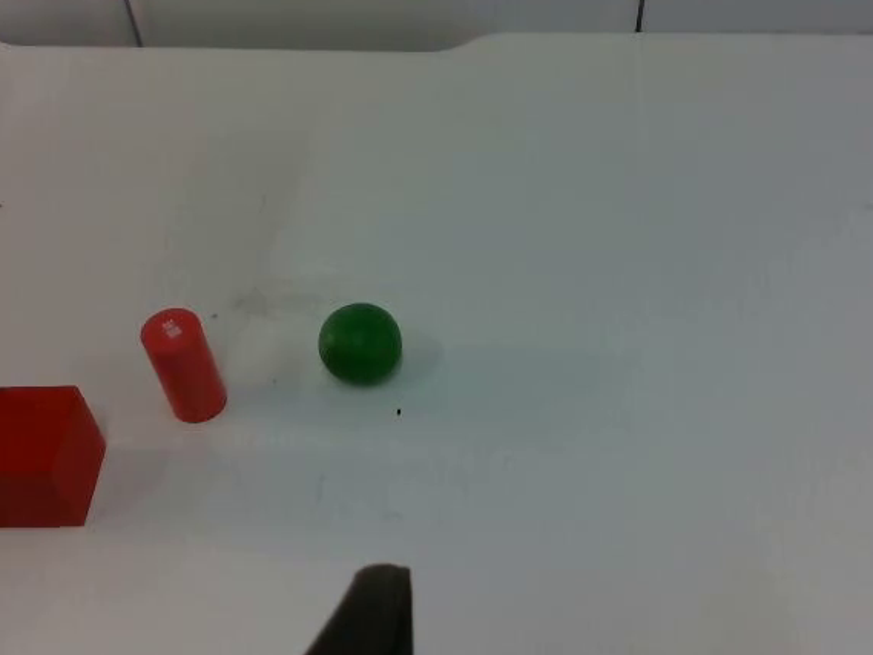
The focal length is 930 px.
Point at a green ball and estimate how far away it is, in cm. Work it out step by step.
Position in the image: (358, 336)
Edges: (319, 344), (401, 344)
Size in pixels = 401 − 319 = 82 px
Actual size ≈ 4.2 cm
Depth = focal length × actual size ÷ size in pixels = 930 × 4.2 ÷ 82 = 47.6 cm
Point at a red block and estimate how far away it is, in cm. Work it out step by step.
Position in the image: (31, 439)
Edges: (33, 387), (33, 526)
Size in pixels = 526 − 387 = 139 px
Actual size ≈ 6.7 cm
Depth = focal length × actual size ÷ size in pixels = 930 × 6.7 ÷ 139 = 44.8 cm
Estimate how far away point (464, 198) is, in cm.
61.0
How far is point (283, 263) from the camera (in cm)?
57.3
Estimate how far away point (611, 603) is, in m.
0.421
